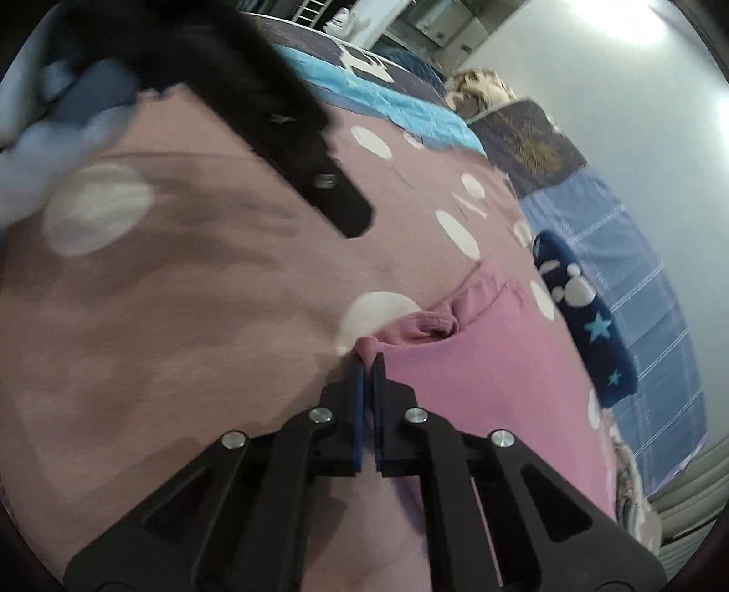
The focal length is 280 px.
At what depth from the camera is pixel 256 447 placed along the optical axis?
0.216 feet

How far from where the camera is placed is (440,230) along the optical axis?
264 millimetres

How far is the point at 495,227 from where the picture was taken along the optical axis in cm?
43.1

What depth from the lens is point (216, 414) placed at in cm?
8.0

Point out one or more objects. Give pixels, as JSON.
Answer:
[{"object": "pink garment", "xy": [479, 364]}]

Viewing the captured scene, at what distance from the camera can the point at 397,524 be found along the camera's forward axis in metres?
0.088

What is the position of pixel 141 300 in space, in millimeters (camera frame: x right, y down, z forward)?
(-87, 5, 83)

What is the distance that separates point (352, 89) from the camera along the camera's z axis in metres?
0.414

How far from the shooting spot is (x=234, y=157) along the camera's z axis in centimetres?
16.0

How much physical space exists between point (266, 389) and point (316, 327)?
0.127 feet

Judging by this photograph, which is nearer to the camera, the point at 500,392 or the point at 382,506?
the point at 382,506

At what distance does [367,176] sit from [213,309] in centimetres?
19.9

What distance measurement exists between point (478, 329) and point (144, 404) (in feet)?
0.656

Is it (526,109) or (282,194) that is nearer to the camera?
(282,194)

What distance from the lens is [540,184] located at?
0.922 m

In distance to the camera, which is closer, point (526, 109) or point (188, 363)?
point (188, 363)

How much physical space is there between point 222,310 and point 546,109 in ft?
5.239

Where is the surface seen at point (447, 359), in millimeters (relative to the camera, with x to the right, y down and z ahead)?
(48, 42, 157)
